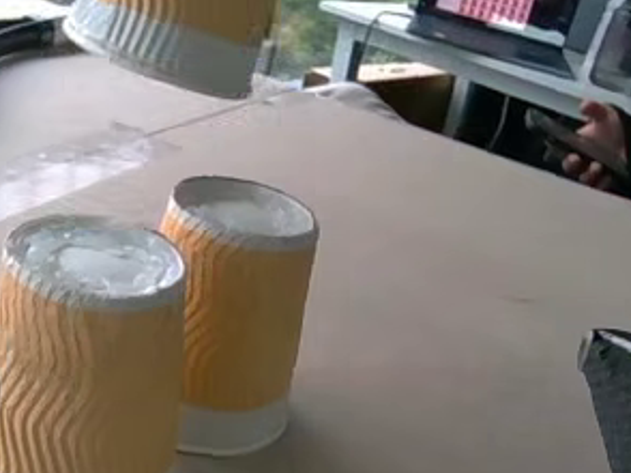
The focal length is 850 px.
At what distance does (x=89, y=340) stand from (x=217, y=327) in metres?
0.070

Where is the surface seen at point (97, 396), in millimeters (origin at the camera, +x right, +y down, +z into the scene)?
(-61, 45, 229)

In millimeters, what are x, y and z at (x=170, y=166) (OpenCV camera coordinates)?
(-94, -44, 547)

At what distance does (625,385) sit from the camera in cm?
9.5

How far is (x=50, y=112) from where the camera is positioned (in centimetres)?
58.2

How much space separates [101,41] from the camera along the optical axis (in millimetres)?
289

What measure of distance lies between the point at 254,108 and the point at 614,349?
63.1 cm

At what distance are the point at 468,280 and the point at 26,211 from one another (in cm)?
25.0

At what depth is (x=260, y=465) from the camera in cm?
29.9

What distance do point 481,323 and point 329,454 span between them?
160 mm

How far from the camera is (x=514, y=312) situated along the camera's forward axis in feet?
1.558

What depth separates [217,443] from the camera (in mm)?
301

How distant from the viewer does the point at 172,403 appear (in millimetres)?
249

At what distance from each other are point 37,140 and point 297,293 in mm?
297

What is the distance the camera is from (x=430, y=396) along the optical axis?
0.374m

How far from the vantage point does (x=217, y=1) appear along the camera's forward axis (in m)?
0.281

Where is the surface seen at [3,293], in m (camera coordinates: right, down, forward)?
(-0.086, 0.015, 0.226)
